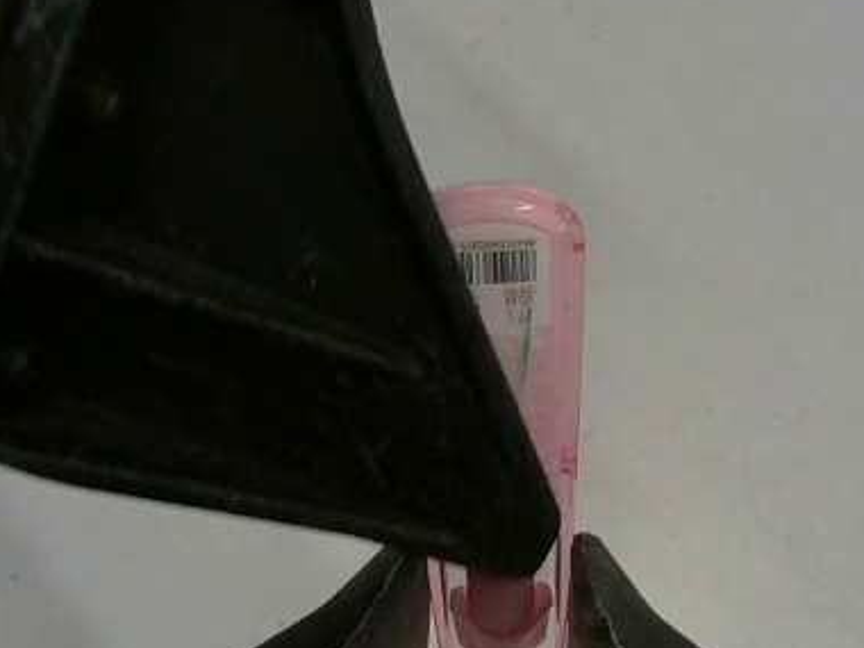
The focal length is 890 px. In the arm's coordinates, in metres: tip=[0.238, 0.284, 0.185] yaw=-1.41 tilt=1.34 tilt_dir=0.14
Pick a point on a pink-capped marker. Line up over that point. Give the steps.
Pink-capped marker: at (519, 239)
Where the gripper would land: (499, 556)
Offset right in the image ≈ -0.002 m
Offset up in the image ≈ 0.027 m
Image right, in the arm's axes = (cos(yaw), sin(yaw)) = (cos(-1.41), sin(-1.41)) = (0.160, -0.987)
Image up, in the arm's axes = (-sin(yaw), cos(yaw)) = (0.987, 0.160)
Move = offset right × image right + offset up × image up = -0.002 × (0.160, -0.987) + 0.027 × (0.987, 0.160) = (0.026, 0.006) m
Goal = tip + move = (0.238, 0.284) + (0.026, 0.006) = (0.264, 0.290) m
Length of the move = √(0.026² + 0.006²) = 0.027 m
Already lined up (within 0.02 m)? 0.027 ≥ 0.02, so no
